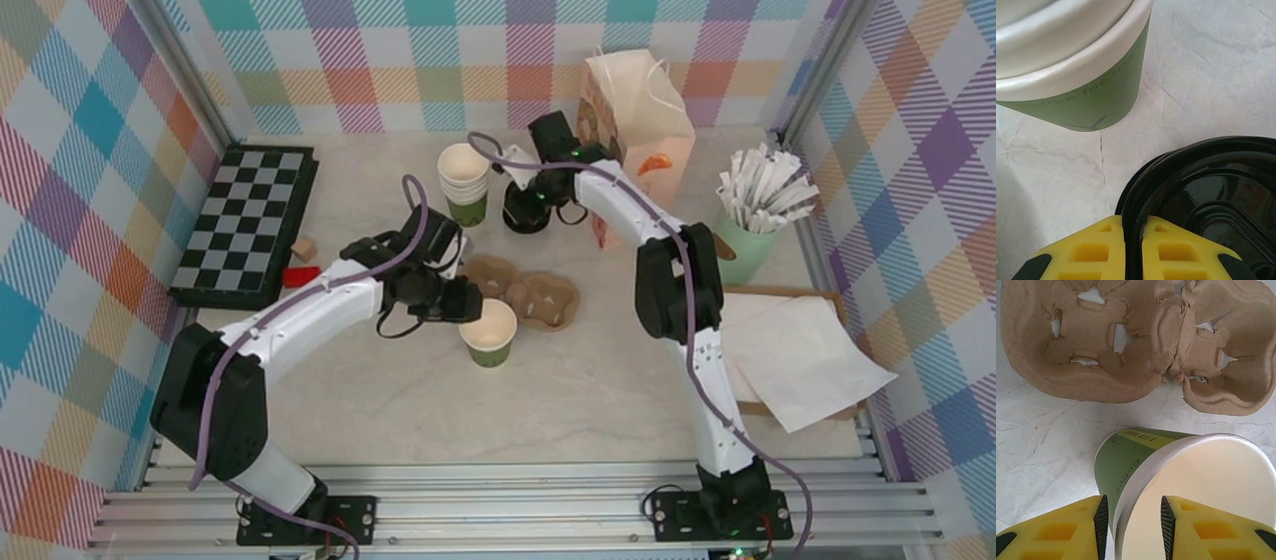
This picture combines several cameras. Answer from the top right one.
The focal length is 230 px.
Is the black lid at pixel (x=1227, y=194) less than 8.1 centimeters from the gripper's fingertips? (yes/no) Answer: Yes.
